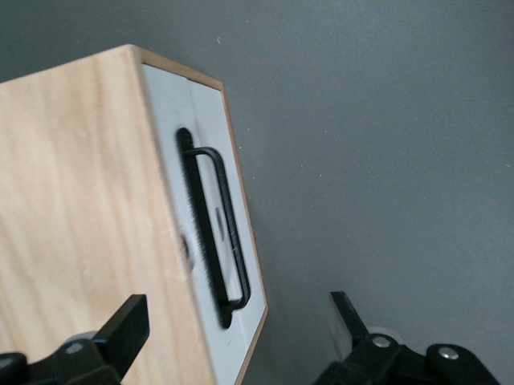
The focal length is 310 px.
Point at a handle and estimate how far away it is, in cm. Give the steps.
Position in the image: (189, 151)
Edge pixels: (199, 148), (237, 309)
Size in pixels = √((237 − 199)² + (309 − 148)²) = 165 px
Real size ≈ 16.8 cm
Depth = focal length × real size ÷ size in pixels = 310 × 16.8 ÷ 165 = 31.6 cm
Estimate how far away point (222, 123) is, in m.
0.406
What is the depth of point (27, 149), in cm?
26.8
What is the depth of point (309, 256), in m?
0.462
